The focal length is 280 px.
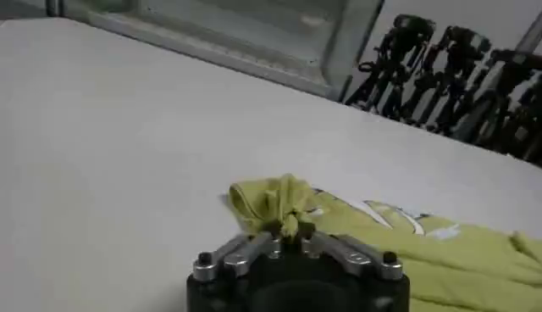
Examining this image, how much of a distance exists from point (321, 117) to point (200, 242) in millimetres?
392

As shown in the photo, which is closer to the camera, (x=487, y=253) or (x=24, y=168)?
(x=24, y=168)

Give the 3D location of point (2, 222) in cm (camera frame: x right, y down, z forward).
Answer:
(-16.3, 3.8, 16.9)

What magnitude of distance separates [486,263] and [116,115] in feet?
1.350

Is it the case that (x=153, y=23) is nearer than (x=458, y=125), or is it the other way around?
(x=153, y=23)

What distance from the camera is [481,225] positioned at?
1.164 ft

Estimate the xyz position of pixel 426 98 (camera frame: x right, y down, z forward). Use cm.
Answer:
(71.3, -28.1, 128.3)

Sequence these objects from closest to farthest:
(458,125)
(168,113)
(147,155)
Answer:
(147,155) < (168,113) < (458,125)

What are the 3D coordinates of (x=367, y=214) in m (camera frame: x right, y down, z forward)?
(0.095, 0.054, 0.277)

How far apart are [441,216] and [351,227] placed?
17.8 cm

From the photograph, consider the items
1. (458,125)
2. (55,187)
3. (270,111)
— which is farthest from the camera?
(458,125)

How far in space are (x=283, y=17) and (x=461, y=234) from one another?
1.253 meters

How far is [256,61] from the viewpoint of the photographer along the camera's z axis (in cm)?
107.6

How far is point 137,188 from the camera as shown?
0.228 meters

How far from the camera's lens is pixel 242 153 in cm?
33.0

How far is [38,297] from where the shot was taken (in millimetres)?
141

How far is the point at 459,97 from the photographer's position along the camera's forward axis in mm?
1336

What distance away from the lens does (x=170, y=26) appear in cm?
115.3

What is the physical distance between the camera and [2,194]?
7.29 inches

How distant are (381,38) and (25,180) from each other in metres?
1.611

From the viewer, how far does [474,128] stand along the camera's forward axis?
1.327m

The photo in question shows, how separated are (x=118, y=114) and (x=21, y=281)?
215mm

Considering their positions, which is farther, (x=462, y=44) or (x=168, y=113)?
(x=462, y=44)
